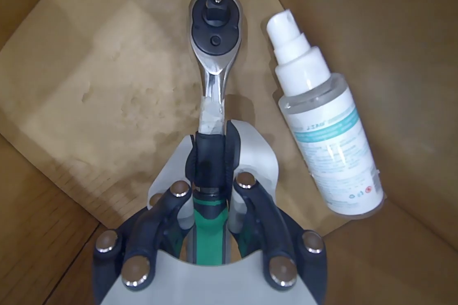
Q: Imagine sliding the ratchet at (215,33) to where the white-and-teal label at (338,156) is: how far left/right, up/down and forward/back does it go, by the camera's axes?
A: right: 7.2 cm, then down: 6.4 cm, then forward: 1.4 cm
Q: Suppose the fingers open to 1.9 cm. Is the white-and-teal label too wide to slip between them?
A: yes
